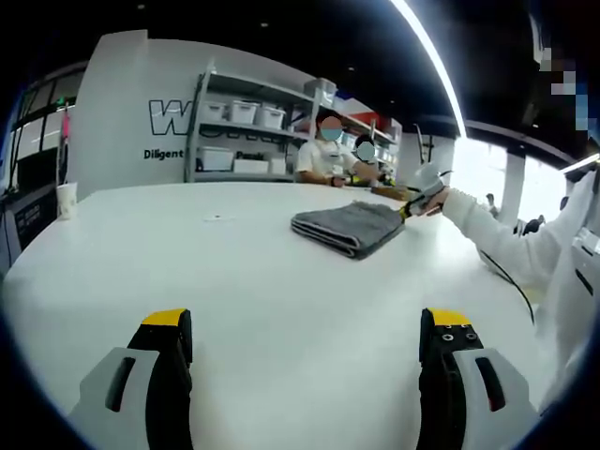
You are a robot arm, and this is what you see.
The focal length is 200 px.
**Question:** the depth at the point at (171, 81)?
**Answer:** About 157.9 cm.

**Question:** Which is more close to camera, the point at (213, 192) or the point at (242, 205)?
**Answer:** The point at (242, 205).

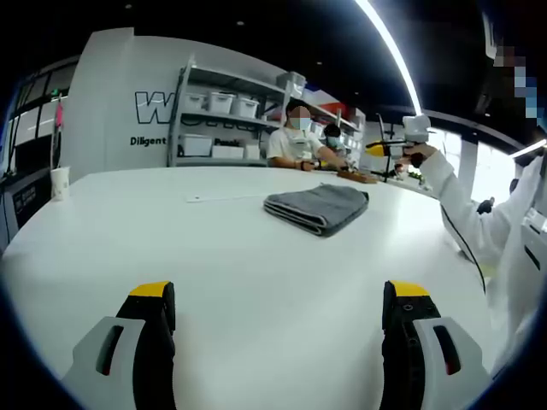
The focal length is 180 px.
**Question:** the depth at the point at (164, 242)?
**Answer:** About 20.7 cm.

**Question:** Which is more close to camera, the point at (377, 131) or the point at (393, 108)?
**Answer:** The point at (393, 108).

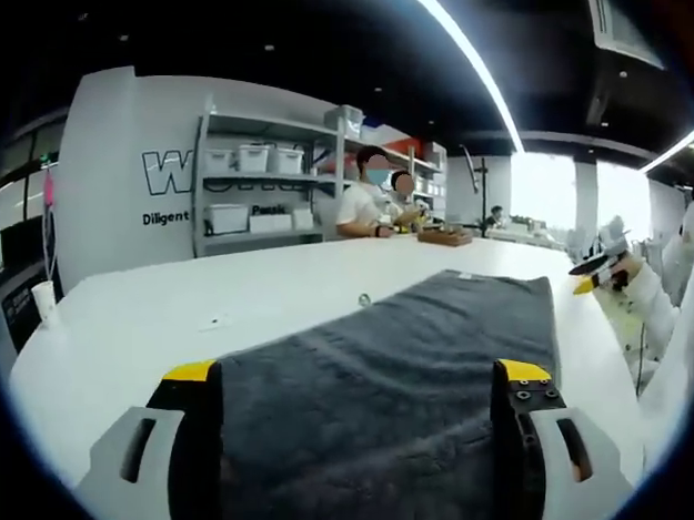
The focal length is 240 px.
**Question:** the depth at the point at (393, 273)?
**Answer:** About 65.2 cm.

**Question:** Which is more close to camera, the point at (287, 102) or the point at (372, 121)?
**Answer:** The point at (287, 102).

